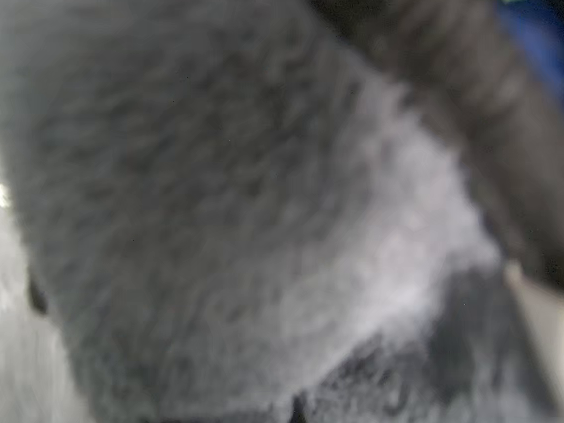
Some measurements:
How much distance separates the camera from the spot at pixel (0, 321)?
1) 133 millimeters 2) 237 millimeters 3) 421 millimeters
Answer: 1
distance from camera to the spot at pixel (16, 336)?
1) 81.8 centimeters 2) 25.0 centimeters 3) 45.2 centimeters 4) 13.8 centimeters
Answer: 4
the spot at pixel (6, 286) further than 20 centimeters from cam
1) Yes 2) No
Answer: 2
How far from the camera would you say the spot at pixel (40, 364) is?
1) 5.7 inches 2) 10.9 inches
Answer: 1
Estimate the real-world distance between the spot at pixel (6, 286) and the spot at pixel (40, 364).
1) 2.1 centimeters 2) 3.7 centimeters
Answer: 2
